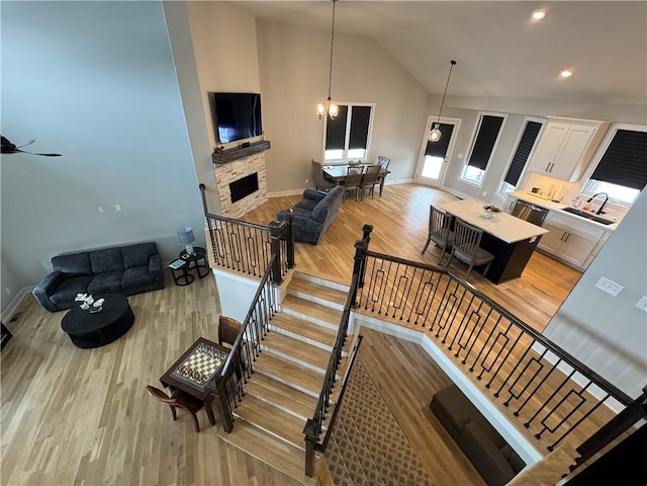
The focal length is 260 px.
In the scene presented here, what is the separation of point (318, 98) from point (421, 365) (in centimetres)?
653

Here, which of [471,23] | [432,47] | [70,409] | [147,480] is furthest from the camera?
[432,47]

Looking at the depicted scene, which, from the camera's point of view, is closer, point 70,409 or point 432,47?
point 70,409

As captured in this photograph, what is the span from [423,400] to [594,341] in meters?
2.45

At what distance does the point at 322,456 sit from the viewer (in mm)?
3193

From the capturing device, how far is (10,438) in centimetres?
335

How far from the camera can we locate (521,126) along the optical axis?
248 inches

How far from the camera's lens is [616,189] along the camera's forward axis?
16.1 feet

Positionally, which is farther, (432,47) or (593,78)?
(432,47)

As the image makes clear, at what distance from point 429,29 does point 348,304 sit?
18.2 feet

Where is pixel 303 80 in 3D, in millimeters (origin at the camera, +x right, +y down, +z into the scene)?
(-482, -3971, 6395)

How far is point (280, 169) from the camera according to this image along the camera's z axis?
715cm

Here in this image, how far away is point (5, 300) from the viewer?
5012 mm

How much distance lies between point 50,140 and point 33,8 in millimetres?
1897

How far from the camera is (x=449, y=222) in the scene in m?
4.62

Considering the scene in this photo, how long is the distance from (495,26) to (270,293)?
5.51 metres

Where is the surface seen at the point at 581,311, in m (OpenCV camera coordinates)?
(2.74, 0.72, 2.77)

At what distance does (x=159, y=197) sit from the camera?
223 inches

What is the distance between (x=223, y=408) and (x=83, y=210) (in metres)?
4.99

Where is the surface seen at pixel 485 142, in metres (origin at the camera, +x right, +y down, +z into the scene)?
(4.47, -2.77, 7.20)

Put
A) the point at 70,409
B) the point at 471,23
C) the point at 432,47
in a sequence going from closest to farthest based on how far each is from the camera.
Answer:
the point at 70,409
the point at 471,23
the point at 432,47

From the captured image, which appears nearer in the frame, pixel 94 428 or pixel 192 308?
pixel 94 428

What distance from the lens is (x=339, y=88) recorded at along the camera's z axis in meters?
6.86
